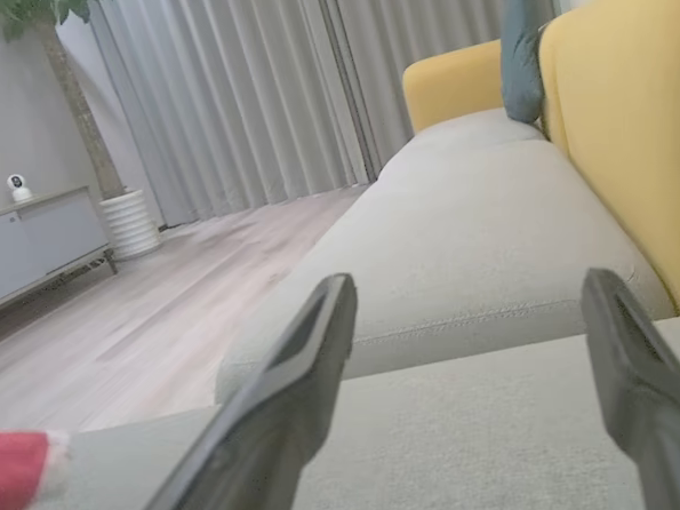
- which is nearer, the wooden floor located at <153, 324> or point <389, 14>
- the wooden floor located at <153, 324>
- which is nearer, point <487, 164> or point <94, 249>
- point <487, 164>
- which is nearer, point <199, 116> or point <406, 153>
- point <406, 153>
